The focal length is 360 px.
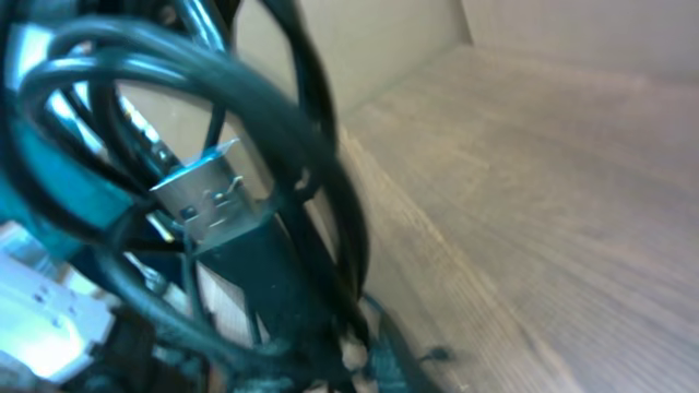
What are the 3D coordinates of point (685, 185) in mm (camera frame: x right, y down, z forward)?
(349, -10, 361)

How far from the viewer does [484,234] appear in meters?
0.43

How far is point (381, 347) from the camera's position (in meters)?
0.07

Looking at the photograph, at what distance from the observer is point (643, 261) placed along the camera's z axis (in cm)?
32.6

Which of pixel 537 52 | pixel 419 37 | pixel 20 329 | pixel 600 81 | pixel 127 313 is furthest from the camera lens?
pixel 419 37

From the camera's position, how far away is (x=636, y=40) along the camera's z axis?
0.49 m

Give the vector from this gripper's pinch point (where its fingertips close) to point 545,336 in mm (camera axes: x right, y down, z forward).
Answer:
(181, 94, 224)

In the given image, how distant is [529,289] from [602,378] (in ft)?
0.31

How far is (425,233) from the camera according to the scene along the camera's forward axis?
0.48 meters

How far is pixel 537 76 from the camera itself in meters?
0.64

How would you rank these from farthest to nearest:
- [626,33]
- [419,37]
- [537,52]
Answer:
1. [419,37]
2. [537,52]
3. [626,33]

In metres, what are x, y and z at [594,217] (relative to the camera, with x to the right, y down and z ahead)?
(0.270, 0.025, 0.382)

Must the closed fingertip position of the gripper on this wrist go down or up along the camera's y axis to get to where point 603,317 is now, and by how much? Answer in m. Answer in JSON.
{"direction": "down", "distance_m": 0.073}

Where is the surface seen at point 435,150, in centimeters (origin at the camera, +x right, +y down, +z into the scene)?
(15.5, -7.8, 61.8)

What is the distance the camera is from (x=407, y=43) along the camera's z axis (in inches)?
34.79

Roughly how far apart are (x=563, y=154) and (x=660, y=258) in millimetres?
187

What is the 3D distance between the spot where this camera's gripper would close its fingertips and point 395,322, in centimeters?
33.1

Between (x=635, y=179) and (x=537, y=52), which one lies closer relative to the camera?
(x=635, y=179)

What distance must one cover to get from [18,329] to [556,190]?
573 millimetres

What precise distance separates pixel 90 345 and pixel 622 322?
0.48 m

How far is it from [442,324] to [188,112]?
0.70 m

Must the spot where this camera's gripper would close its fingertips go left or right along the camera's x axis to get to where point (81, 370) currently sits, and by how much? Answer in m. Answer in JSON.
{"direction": "left", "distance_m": 0.248}

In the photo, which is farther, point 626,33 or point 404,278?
point 626,33

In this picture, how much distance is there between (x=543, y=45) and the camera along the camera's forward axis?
649mm

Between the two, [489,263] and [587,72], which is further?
[587,72]

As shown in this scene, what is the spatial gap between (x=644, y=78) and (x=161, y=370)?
29.35 inches

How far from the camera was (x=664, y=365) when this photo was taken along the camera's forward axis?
26.7 cm
